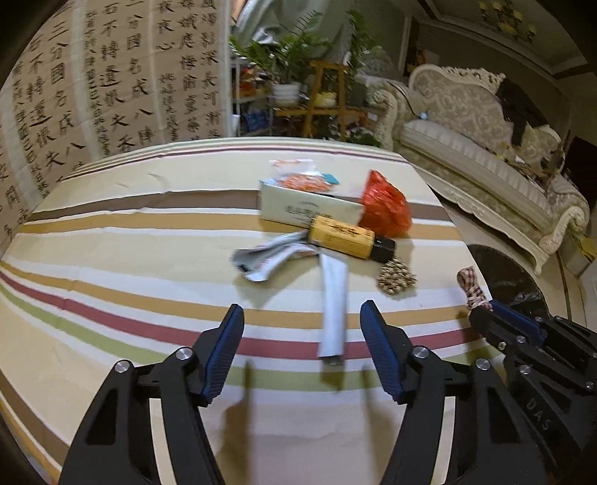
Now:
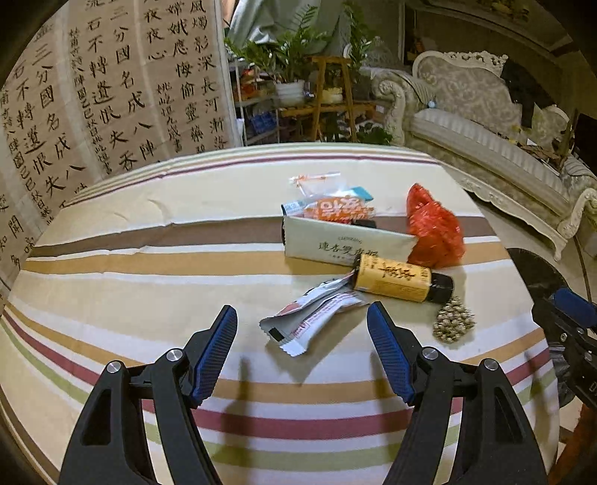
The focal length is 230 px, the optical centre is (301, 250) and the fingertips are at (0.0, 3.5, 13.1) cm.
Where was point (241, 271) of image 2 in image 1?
[222, 227]
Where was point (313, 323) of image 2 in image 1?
[272, 260]
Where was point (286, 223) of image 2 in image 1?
[262, 190]
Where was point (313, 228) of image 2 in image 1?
[280, 193]
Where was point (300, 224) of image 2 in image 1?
[270, 189]
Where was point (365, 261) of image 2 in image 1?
[319, 219]
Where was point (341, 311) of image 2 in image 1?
[298, 256]
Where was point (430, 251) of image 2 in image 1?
[376, 218]
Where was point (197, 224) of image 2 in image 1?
[191, 193]
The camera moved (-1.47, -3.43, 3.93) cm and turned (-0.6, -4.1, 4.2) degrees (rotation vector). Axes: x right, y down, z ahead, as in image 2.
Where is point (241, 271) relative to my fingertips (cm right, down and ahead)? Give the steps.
Same point in image 1: (222, 227)
Lens distortion: small
Without the rotation = (222, 227) rotated by (0.6, 4.1, -4.2) degrees = (238, 230)
Disparity in y = 230 - 271 = -41 px
Pixels from centre = 230 - 250 = -20 px
Depth = (focal length * move down - pixels from centre * move ahead) / disparity = (230 * (-3.43) - (-20) * 3.93) / (-41) = (-788.9 - (-78.6)) / (-41) = -710.3 / (-41) = 17.3 cm
Right of the camera: about -4.7 cm
Down from the camera: about 1.6 cm
Offset = (right, down, depth) - fingertips = (-4.7, 1.6, 17.3) - (0.0, 3.5, 13.1) = (-4.7, -1.9, 4.2) cm
If I closed now, would that point be between the fingertips? no
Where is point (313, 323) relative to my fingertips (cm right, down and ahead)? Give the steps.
Same point in image 1: (272, 260)
Lens distortion: small
Without the rotation = (272, 260) rotated by (0.6, 4.1, -4.2) degrees = (289, 259)
Disparity in y = 259 - 323 = -64 px
Pixels from centre = 259 - 250 = 9 px
Depth = (focal length * move down - pixels from centre * move ahead) / disparity = (230 * (-3.43) - 9 * 3.93) / (-64) = (-788.9 - 35.37) / (-64) = -824.27 / (-64) = 12.9 cm
Right of the camera = (x - centre x) * depth / focal length = (313 - 301) * 12.9 / 230 = 0.7 cm
Down from the camera = (y - centre y) * depth / focal length = (323 - 250) * 12.9 / 230 = 4.1 cm
Offset = (right, down, depth) - fingertips = (0.7, 4.1, 12.9) - (0.0, 3.5, 13.1) = (0.7, 0.6, -0.2) cm
If I closed now, would that point be between the fingertips? yes
